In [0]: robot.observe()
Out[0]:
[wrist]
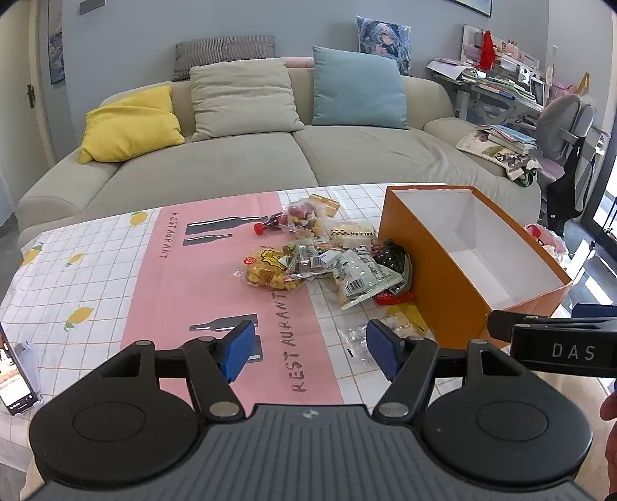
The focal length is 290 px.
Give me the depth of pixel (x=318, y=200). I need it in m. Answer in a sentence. I'd estimate 0.576 m.
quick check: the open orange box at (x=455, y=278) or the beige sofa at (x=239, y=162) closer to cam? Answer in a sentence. It looks like the open orange box is nearer.
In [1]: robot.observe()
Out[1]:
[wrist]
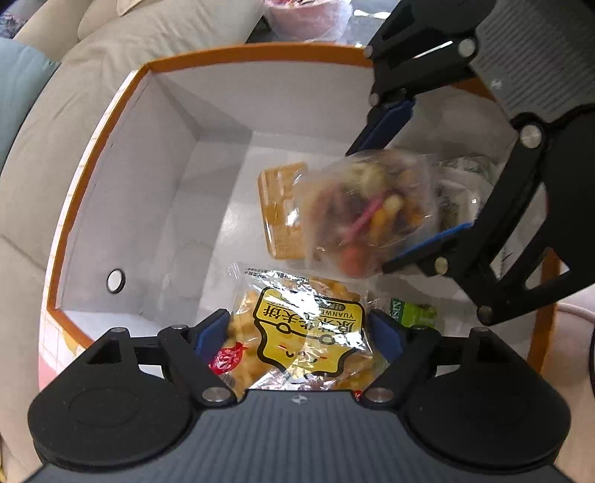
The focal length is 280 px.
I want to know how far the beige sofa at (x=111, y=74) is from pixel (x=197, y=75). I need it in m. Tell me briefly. About 0.385 m apart.
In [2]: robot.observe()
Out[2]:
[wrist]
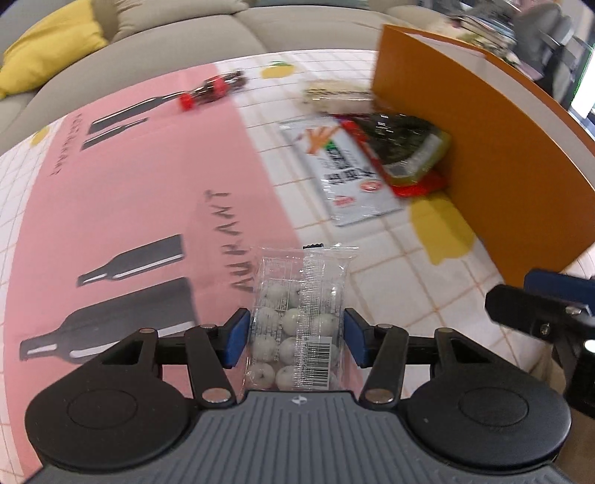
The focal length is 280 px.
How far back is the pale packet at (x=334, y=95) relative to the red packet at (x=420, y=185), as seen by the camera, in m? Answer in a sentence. The gap is 0.045 m.
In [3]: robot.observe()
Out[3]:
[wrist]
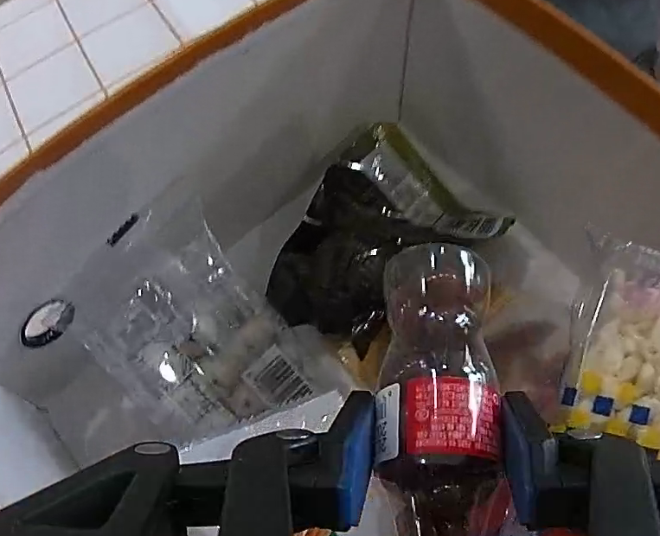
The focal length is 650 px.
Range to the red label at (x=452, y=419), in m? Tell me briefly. 0.127 m or so.
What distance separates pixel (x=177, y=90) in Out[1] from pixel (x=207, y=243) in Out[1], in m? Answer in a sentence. It's about 0.148 m.
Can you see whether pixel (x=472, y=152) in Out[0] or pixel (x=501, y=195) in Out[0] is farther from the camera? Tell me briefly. pixel (x=472, y=152) in Out[0]
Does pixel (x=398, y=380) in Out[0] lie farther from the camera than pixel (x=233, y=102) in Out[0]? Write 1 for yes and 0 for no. 0
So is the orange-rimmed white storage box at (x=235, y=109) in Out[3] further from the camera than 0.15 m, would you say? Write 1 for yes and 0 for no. 1
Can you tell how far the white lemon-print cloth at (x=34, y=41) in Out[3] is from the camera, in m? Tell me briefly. Somewhere near 0.335 m.
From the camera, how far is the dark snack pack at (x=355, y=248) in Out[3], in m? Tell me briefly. Close to 0.239 m.
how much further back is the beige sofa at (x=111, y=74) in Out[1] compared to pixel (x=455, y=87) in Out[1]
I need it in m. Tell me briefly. 0.239 m more distance.
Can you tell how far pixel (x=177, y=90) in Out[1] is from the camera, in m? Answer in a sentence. It's 0.209 m away.
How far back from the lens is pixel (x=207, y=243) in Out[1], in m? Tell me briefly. 0.233 m from the camera.
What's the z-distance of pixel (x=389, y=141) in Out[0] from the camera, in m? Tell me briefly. Close to 0.981 m.
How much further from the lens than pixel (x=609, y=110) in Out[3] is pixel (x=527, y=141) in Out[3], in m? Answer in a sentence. Pixel (x=527, y=141) in Out[3] sits 0.040 m further back.
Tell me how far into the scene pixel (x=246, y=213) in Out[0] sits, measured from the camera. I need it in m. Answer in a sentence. I'd estimate 0.607 m.
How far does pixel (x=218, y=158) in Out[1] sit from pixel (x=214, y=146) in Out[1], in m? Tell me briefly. About 0.016 m, straight-line.
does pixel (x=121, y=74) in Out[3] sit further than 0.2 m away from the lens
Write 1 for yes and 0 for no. 1
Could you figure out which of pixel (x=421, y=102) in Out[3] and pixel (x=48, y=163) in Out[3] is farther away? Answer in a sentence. Pixel (x=421, y=102) in Out[3] is more distant.
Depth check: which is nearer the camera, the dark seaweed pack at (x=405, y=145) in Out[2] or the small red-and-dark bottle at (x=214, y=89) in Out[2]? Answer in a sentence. That's the dark seaweed pack.
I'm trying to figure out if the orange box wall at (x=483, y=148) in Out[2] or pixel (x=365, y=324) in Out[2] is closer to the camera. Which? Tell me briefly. Should be pixel (x=365, y=324) in Out[2].
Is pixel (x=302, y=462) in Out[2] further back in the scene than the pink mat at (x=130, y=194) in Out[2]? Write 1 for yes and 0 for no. 0
